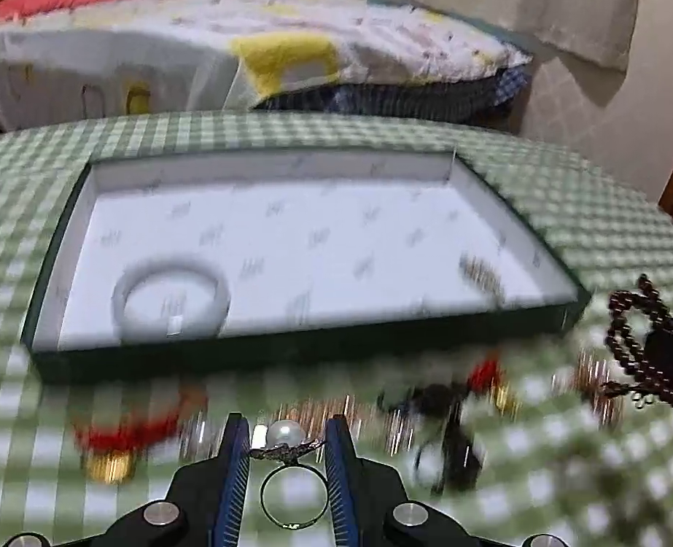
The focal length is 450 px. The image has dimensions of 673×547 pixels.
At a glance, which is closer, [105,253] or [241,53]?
[105,253]

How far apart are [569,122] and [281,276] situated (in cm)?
174.5

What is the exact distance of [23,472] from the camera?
0.497 feet

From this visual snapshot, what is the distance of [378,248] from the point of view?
12.68 inches

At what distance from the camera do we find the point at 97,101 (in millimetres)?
771

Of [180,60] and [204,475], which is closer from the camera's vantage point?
[204,475]

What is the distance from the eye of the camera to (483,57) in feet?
4.175

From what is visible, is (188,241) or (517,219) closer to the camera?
(188,241)

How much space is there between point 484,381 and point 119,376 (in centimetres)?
18.7

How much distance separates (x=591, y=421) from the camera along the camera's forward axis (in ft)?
0.735

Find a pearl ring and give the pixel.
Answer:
[292,489]

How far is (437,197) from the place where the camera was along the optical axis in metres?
0.401

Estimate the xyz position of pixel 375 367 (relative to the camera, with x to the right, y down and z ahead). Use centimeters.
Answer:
(2.1, 4.9, 23.6)

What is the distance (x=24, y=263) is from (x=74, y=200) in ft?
0.191

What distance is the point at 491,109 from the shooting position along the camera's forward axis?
58.52 inches

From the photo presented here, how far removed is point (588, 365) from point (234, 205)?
28.3 centimetres

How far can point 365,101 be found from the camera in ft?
2.725

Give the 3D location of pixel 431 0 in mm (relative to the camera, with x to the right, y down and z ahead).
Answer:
(424, -1156, 1621)
